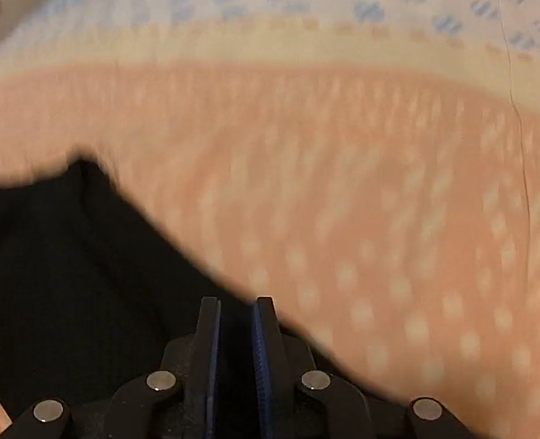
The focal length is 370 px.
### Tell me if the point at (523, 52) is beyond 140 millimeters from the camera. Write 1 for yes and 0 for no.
1

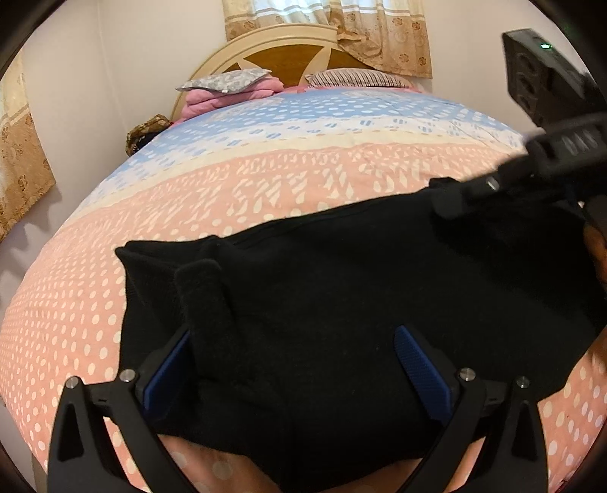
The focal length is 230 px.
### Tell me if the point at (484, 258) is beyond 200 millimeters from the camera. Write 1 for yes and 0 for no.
0

